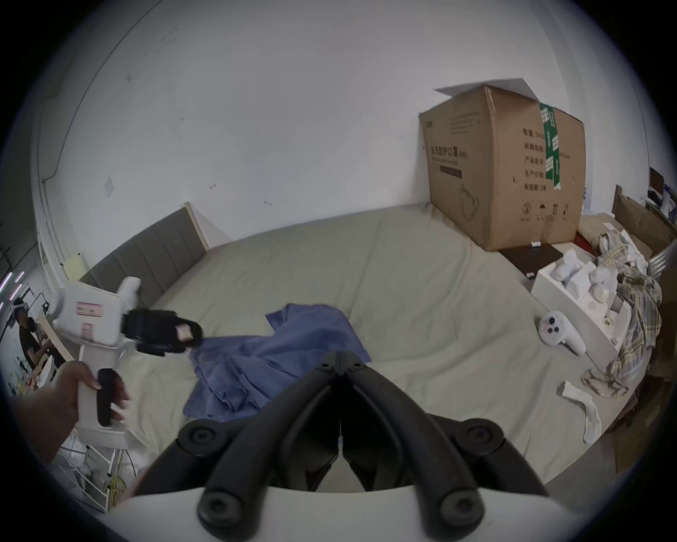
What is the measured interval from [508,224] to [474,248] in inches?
5.67

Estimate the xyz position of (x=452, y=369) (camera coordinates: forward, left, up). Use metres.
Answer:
(0.272, -0.189, -0.164)

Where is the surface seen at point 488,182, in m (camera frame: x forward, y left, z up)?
(0.433, -0.433, 0.257)

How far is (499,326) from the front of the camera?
30.5 cm

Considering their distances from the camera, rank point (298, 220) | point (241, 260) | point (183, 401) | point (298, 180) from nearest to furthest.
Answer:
point (183, 401) → point (241, 260) → point (298, 180) → point (298, 220)

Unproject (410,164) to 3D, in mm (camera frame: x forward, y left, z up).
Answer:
(926, -382, 568)

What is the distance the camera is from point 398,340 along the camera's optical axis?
35.4 cm

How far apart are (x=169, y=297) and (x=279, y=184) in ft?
2.756

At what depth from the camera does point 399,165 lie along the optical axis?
0.936m

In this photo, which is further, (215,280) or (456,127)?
(215,280)

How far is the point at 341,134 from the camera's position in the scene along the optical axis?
86.9 centimetres

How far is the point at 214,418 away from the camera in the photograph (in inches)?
9.78

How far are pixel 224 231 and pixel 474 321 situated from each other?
4.628ft

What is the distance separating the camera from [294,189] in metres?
1.042

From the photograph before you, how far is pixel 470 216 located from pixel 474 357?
0.520 m

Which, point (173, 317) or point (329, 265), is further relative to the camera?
point (329, 265)

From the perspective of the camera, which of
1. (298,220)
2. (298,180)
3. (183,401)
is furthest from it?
(298,220)

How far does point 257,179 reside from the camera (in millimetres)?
1014

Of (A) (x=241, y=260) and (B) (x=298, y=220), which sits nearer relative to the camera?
(A) (x=241, y=260)

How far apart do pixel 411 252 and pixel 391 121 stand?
0.729 m

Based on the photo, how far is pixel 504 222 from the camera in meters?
0.461

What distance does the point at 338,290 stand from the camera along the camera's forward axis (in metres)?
0.522

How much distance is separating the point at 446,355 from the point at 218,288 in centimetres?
77.1
